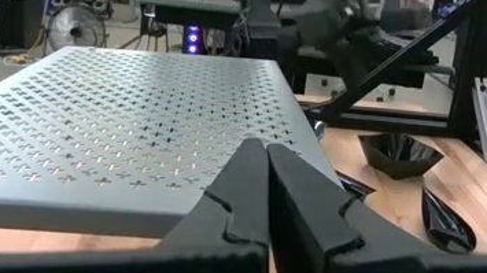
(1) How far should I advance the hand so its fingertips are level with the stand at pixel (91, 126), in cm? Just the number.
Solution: 13.5
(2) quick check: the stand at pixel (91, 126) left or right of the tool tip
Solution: left
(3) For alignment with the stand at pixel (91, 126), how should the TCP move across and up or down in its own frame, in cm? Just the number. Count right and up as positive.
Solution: [-9.1, -5.5]
